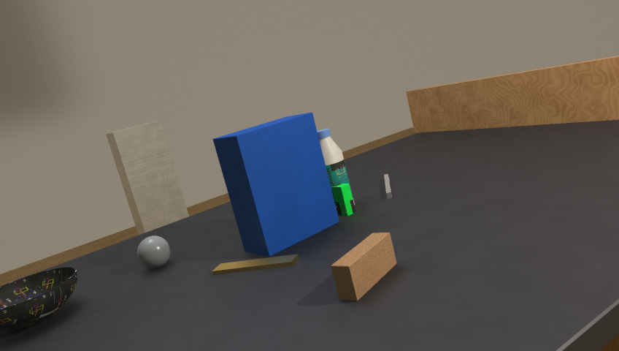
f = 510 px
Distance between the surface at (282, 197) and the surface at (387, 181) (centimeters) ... 31
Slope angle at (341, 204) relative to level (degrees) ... 89
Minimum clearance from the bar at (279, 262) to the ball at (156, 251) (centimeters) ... 13
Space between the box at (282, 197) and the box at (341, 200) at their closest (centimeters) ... 3
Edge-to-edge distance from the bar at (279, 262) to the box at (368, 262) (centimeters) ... 14
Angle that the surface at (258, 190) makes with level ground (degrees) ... 90
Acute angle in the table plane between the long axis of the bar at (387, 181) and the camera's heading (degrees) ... 9
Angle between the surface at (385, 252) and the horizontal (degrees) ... 90
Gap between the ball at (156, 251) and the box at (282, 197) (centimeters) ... 14
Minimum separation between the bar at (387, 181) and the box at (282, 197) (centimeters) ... 13
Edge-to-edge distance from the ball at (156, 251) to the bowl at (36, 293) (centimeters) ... 10
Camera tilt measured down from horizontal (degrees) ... 10
